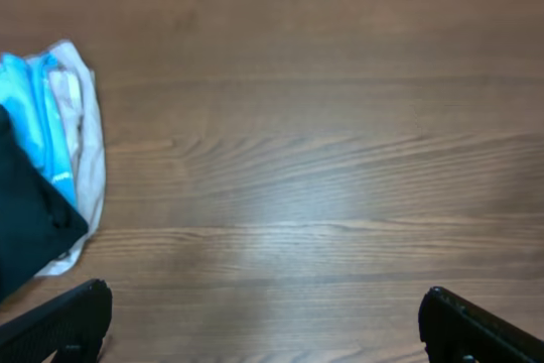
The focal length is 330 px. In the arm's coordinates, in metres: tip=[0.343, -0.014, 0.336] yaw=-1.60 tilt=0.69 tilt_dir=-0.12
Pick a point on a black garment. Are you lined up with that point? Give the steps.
Black garment: pixel (15, 225)
Where the gripper would land if lowered straight down: (246, 267)
Error right in the image: about -0.229 m
Error up in the image: about 0.041 m
Image right, in the arm's axes = (cos(yaw), sin(yaw)) = (cos(-1.60), sin(-1.60)) = (-0.029, -1.000)
Image up, in the arm's axes = (-sin(yaw), cos(yaw)) = (1.000, -0.029)
Move = error right * image right + error up * image up = -0.229 * (-0.029, -1.000) + 0.041 * (1.000, -0.029) = (0.048, 0.228) m
Goal = tip + move = (0.343, -0.014) + (0.048, 0.228) = (0.391, 0.214) m
Distance to move = sqrt(0.048^2 + 0.228^2) = 0.233 m
Lined up (within 0.02 m)? 0.233 >= 0.02, so no
